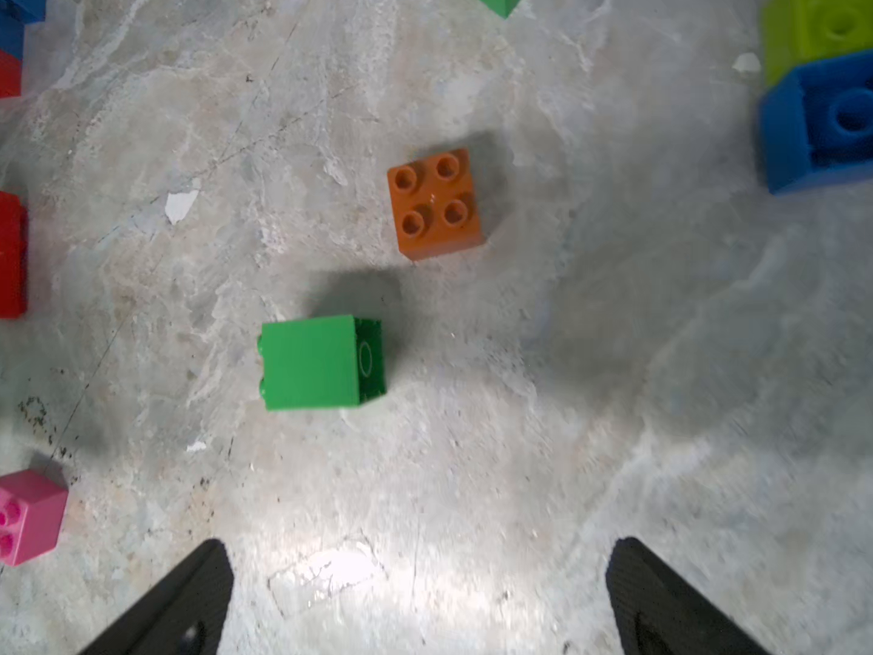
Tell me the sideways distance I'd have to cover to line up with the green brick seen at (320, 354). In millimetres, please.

left: 34

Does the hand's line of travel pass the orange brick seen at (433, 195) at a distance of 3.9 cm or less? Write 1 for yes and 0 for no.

0

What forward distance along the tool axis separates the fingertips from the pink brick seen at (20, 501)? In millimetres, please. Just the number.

79

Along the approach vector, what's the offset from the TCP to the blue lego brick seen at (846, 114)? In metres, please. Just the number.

0.082

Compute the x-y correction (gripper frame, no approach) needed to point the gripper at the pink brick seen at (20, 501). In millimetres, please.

left: 192, down: 72

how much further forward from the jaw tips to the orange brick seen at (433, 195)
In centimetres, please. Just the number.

9.9

